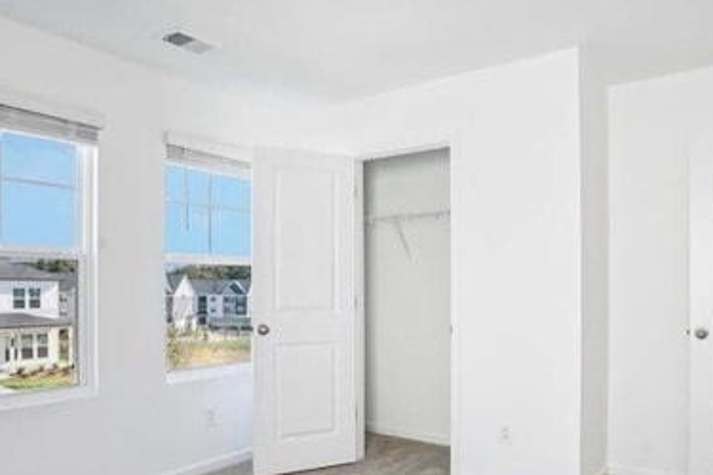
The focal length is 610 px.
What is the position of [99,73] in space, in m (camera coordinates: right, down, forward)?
(-1.35, -0.86, 3.28)

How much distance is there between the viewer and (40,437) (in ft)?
9.46

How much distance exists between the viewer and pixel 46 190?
308cm

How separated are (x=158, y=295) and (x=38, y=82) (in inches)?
48.7

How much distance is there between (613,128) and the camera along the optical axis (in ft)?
12.5

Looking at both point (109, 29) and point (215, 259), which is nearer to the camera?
point (109, 29)

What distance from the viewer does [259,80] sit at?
3.73 m

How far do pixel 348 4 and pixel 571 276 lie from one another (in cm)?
173

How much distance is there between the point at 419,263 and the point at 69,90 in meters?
2.62

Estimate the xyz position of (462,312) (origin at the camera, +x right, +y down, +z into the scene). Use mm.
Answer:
(614, 440, 3540)

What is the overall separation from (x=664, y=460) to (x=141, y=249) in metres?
3.22

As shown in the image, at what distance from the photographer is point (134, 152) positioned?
340cm

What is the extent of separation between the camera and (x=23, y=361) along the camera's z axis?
2.94 m

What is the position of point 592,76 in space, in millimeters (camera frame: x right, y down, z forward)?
(1279, -864, 3452)

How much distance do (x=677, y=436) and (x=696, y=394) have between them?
31cm

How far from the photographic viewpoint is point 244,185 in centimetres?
417

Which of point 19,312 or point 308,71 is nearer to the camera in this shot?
point 19,312

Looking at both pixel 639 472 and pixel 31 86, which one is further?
pixel 639 472

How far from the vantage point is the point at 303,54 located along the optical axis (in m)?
3.32

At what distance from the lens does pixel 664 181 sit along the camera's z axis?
3.63 m

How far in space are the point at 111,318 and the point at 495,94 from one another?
2.43 m
